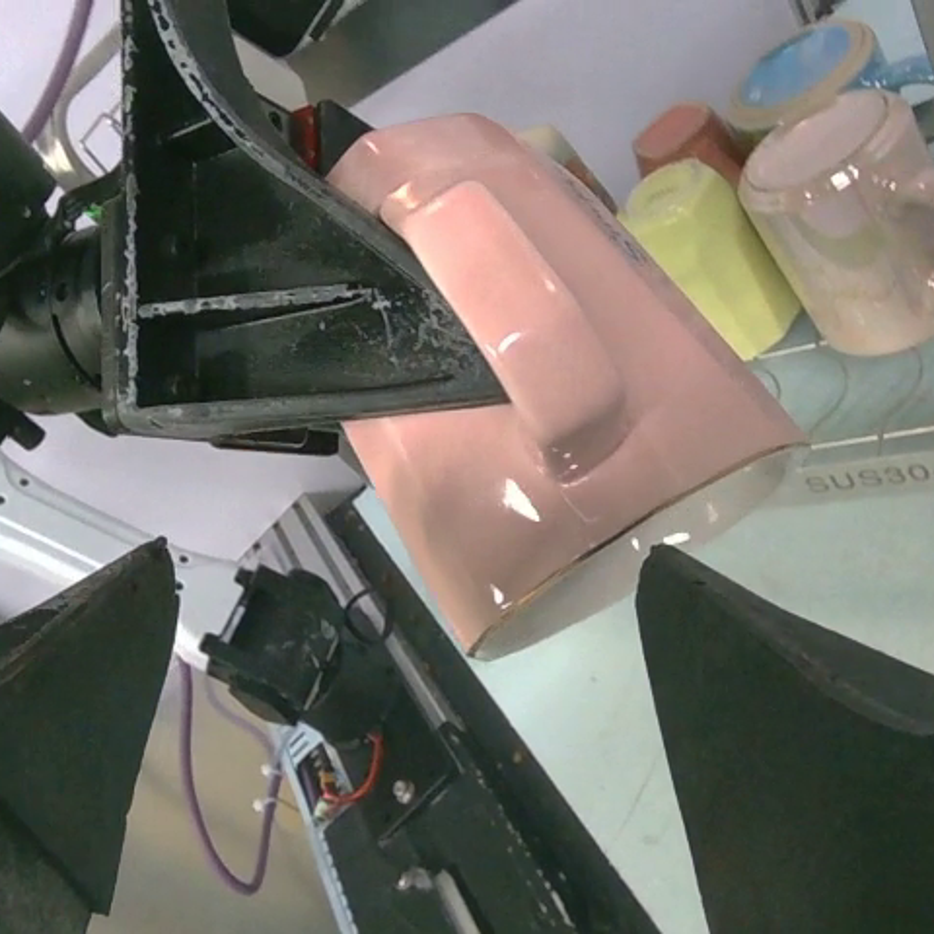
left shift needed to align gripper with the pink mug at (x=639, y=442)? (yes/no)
no

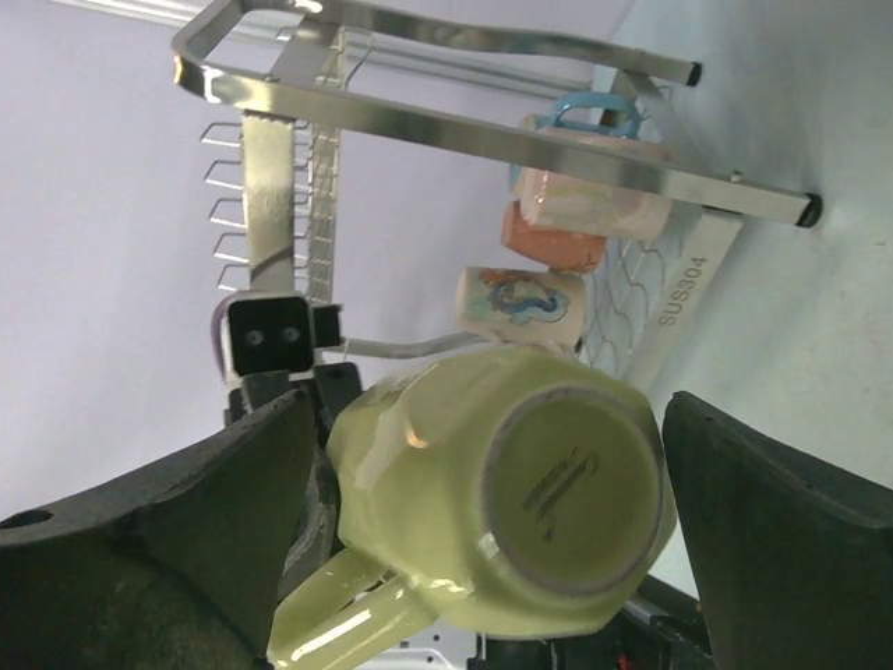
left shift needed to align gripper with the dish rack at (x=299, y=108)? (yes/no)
yes

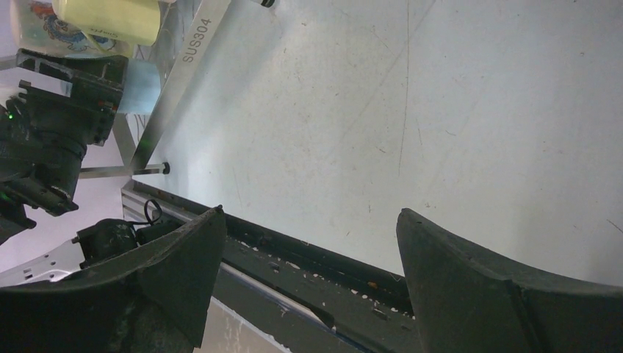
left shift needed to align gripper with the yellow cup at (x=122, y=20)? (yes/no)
yes

